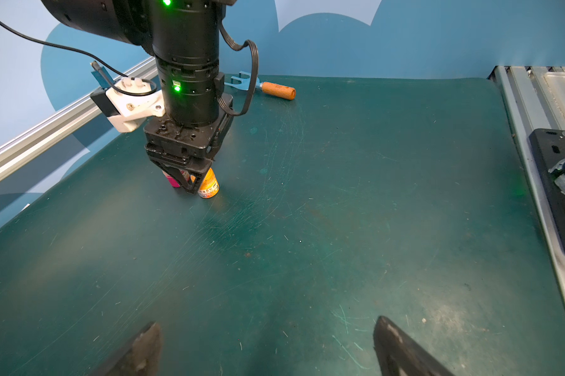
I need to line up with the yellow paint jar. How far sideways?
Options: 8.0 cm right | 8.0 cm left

8.0 cm left

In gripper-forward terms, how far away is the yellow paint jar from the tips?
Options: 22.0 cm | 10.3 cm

22.0 cm

